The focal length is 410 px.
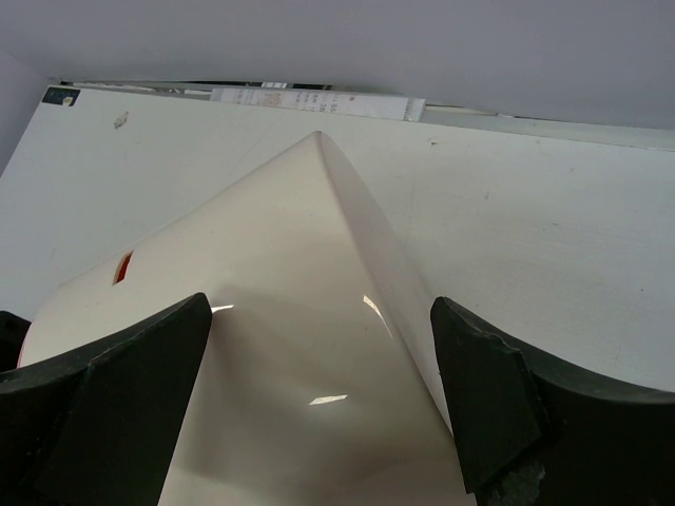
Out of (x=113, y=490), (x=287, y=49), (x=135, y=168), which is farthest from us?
(x=135, y=168)

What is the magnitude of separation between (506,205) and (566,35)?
0.456ft

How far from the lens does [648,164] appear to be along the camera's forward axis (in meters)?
0.341

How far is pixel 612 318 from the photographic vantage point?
0.317 meters

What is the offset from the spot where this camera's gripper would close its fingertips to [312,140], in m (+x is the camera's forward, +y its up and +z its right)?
(0.035, 0.069, -0.005)

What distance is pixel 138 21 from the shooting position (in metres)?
0.521

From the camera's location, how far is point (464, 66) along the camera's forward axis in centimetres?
38.8

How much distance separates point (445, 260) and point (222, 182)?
302 millimetres

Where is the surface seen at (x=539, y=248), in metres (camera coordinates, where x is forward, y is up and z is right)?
(0.354, 0.010, 0.174)

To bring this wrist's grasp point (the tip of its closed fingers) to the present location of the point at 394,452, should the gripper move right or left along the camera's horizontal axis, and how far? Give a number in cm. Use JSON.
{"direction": "right", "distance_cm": 2.4}

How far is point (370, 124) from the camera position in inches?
18.12

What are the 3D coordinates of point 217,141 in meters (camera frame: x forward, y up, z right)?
(0.551, 0.158, -0.161)

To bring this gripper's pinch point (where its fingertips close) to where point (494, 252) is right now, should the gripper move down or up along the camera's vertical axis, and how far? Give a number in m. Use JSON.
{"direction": "up", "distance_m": 0.023}

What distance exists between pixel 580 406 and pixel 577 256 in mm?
323

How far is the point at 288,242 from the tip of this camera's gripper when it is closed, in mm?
25

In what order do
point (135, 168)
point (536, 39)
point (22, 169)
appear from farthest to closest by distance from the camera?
1. point (22, 169)
2. point (135, 168)
3. point (536, 39)

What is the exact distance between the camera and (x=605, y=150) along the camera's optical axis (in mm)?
357

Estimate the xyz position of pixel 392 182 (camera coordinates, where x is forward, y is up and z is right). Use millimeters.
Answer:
(428, 79, 57)

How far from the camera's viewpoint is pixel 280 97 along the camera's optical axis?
1.773 feet

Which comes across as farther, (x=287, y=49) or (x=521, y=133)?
(x=287, y=49)

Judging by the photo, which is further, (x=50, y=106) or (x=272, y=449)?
(x=50, y=106)

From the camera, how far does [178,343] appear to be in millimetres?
120

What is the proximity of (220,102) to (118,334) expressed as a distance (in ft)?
1.775

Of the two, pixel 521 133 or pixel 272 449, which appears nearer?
pixel 272 449

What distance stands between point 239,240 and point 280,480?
86 mm

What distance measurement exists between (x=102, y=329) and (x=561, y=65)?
386 millimetres

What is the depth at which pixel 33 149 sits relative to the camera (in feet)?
2.439
